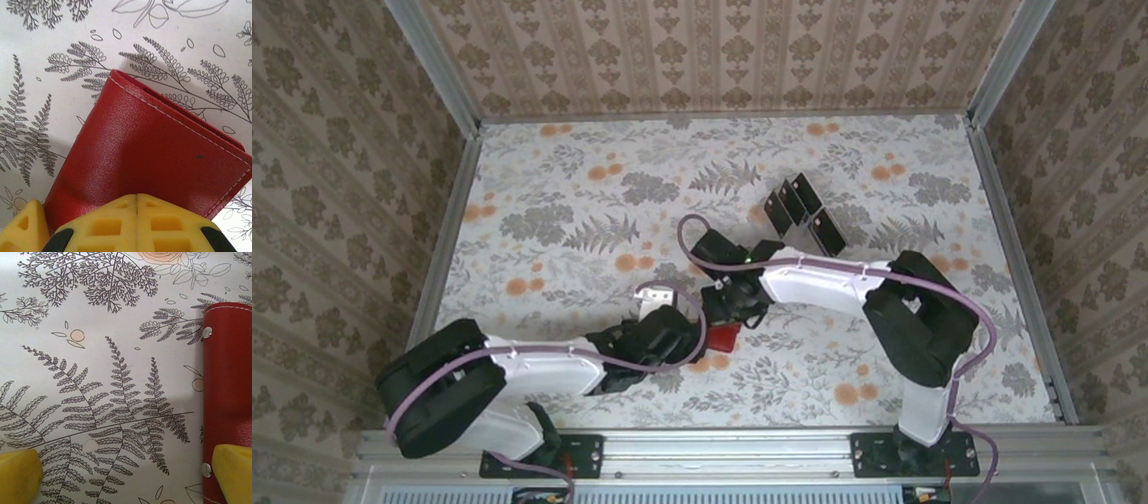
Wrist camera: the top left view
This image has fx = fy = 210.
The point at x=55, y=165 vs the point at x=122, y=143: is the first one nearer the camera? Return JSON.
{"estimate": false}
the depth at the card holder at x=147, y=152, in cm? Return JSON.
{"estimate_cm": 8.9}
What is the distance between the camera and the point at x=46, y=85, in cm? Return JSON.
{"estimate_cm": 11.2}
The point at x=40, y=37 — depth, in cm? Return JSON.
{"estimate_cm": 10.7}
